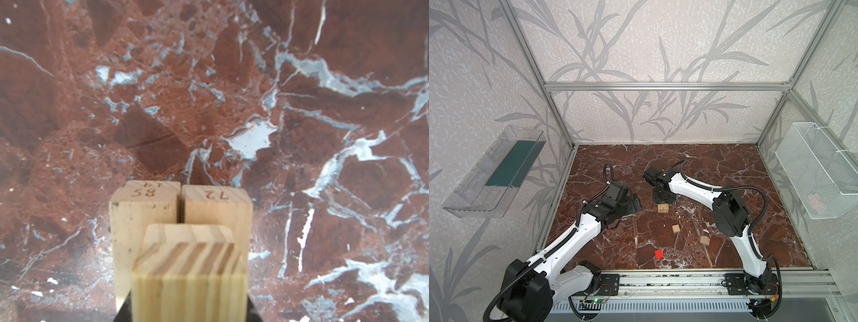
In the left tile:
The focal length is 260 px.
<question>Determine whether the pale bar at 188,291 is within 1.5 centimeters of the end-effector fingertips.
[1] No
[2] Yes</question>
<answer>[1] No</answer>
